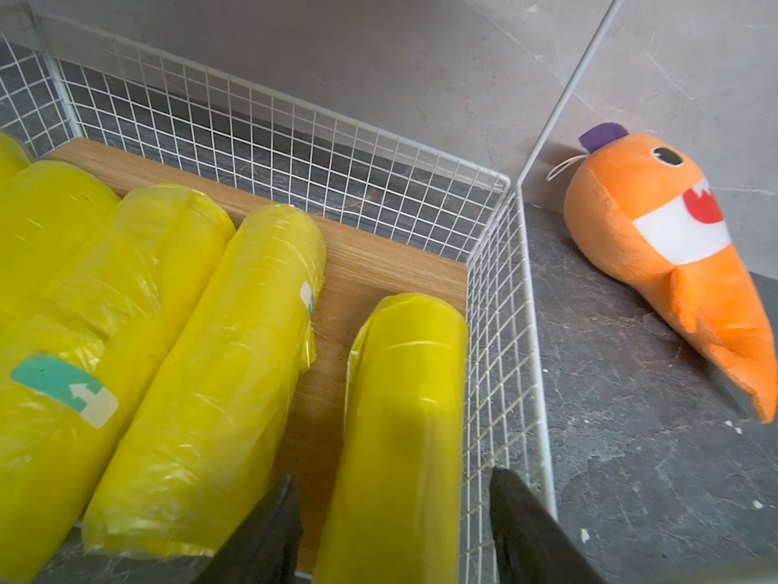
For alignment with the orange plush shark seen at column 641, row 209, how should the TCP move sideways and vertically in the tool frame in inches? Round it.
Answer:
Right by 7 inches and up by 1 inch.
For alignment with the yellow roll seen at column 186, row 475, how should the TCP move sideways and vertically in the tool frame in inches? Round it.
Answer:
Left by 2 inches and up by 0 inches.
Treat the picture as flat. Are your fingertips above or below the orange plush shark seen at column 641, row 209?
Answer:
The fingertips appear below the orange plush shark seen at column 641, row 209 in the picture.
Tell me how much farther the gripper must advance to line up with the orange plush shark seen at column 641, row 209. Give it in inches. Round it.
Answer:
Around 8 inches.
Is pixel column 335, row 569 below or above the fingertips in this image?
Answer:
In the image, pixel column 335, row 569 is below the fingertips.
